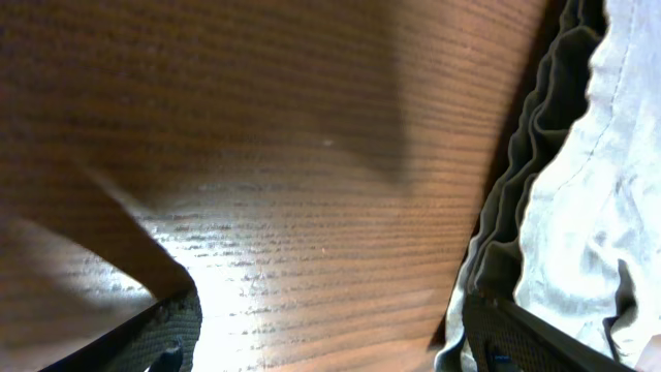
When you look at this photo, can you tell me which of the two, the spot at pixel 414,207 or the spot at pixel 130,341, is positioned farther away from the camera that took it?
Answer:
spot at pixel 414,207
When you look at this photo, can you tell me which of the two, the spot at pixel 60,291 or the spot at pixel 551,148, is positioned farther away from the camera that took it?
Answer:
spot at pixel 551,148
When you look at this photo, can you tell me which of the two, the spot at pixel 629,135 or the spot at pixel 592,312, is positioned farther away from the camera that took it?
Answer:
spot at pixel 592,312
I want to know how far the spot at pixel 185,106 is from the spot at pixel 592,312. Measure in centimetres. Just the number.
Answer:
23.0
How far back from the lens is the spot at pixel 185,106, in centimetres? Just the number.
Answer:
7.8
